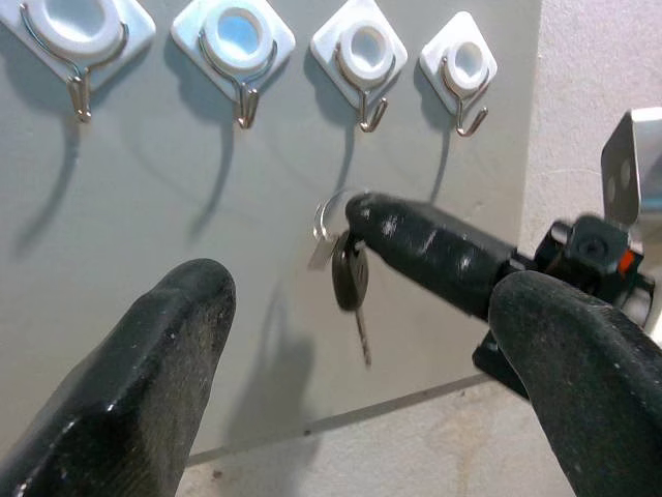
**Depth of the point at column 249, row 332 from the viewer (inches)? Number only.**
8.4

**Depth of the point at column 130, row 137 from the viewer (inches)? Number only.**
6.9

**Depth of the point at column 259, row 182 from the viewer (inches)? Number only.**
7.9

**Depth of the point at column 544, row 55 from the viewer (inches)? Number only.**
10.7

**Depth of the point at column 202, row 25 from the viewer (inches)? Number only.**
6.9

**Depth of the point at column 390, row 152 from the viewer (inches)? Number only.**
9.0

